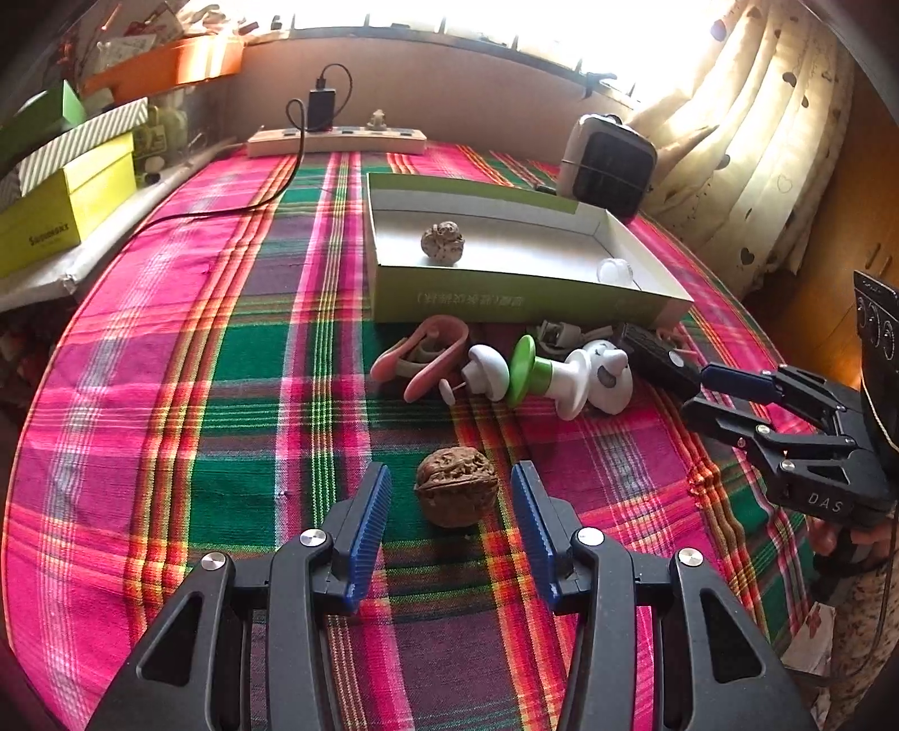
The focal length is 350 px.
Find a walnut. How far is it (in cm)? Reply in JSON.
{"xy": [457, 483], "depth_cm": 10.8}
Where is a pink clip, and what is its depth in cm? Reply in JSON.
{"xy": [444, 331], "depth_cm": 16.6}
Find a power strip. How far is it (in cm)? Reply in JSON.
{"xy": [263, 143], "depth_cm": 33.5}
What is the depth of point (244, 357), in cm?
14.8
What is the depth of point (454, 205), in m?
0.273
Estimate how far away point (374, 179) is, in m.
0.237
